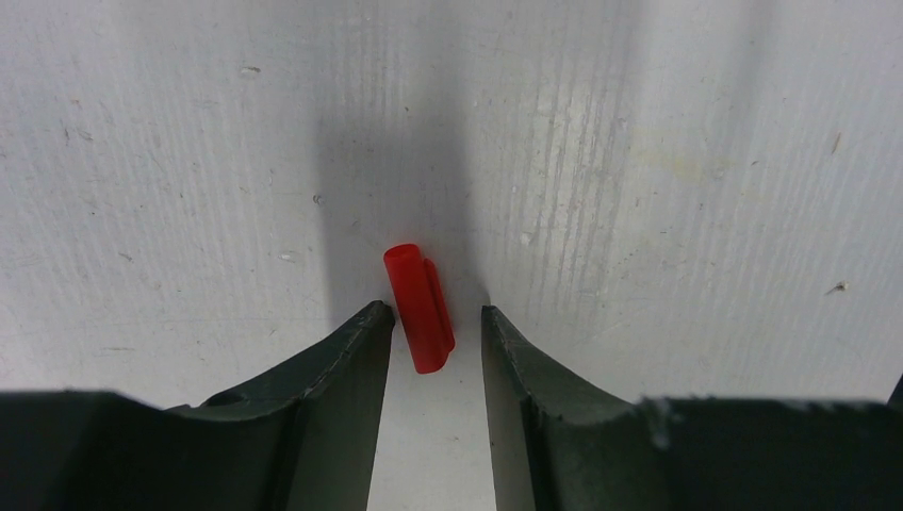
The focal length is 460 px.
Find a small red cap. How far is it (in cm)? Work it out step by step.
Position in the image: (419, 298)
Edge pixels: (399, 313), (443, 300)
Size in the image = sqrt((443 - 399)^2 + (313 - 300)^2) = 46 px
Real size ≈ 1.4 cm
Distance from the camera = focal length * real size / size in the image = 460 * 1.4 / 46 = 14.0 cm
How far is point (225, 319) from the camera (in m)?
0.151
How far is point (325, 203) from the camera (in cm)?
13.6
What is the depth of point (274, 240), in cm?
14.1
